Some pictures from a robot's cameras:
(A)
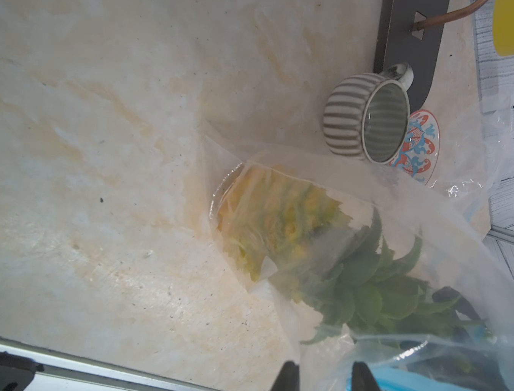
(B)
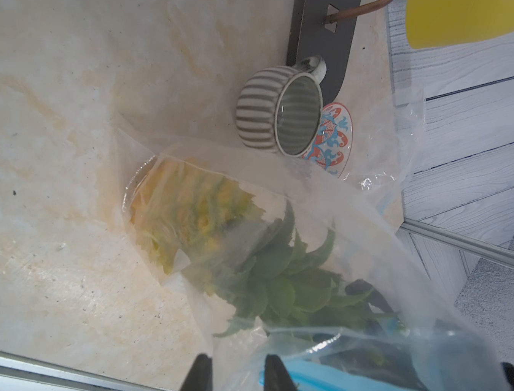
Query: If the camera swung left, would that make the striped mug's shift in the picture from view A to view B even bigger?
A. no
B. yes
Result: A
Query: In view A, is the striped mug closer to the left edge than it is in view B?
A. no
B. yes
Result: A
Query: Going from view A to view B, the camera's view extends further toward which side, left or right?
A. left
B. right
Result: B
